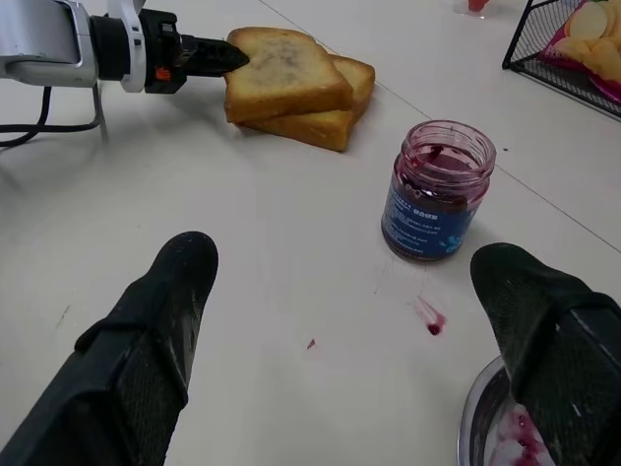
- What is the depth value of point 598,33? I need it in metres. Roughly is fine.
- About 0.38 metres.
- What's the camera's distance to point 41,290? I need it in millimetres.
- Around 248 millimetres.
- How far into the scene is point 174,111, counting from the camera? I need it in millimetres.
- It's 384 millimetres away.
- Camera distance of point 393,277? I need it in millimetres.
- It's about 262 millimetres away.
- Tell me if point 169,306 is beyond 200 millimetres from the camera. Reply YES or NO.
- NO
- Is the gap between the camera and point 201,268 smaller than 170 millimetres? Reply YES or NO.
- YES
